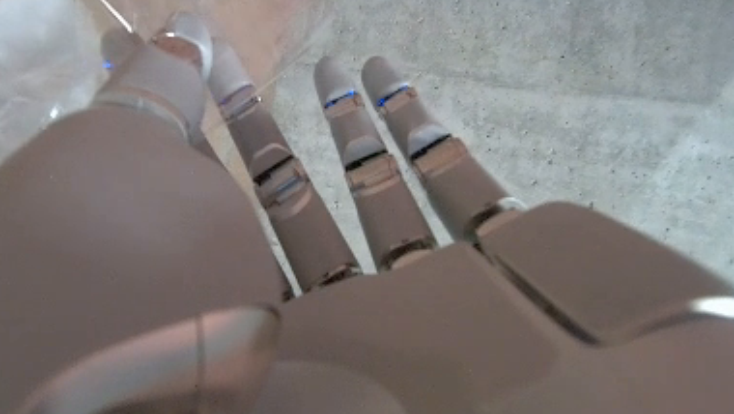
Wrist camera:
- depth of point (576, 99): 790 millimetres
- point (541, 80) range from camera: 789 millimetres
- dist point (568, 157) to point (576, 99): 92 millimetres
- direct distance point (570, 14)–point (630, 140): 218 millimetres
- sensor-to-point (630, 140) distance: 792 millimetres
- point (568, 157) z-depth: 787 millimetres
